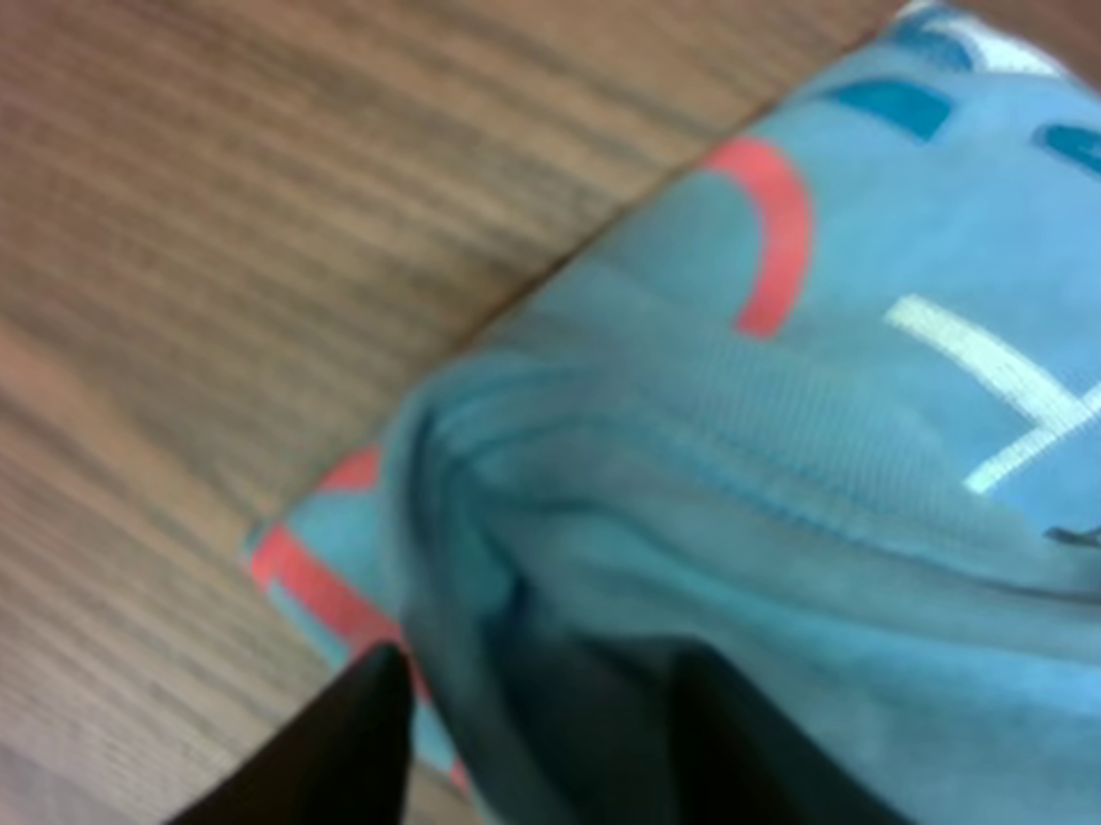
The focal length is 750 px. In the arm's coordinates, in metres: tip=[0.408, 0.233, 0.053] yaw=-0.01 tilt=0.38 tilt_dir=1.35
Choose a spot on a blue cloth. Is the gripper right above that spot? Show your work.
Blue cloth: at (895, 344)
Going straight down, the gripper lands at: (530, 640)
Error right in the picture ≈ 0.056 m
Error up in the picture ≈ 0.044 m
Picture right, in the arm's axes = (cos(yaw), sin(yaw)) = (cos(-0.01), sin(-0.01)) = (1.000, -0.010)
Picture up, in the arm's axes = (-sin(yaw), cos(yaw)) = (0.010, 1.000)
Move = error right · picture right + error up · picture up = 0.056 · (1.000, -0.010) + 0.044 · (0.010, 1.000) = (0.056, 0.043) m
Goal = tip + move = (0.408, 0.233) + (0.056, 0.043) = (0.464, 0.276) m
Length of the move = √(0.056² + 0.043²) = 0.071 m
Lined up (within 0.02 m)? 0.071 ≥ 0.02, so no
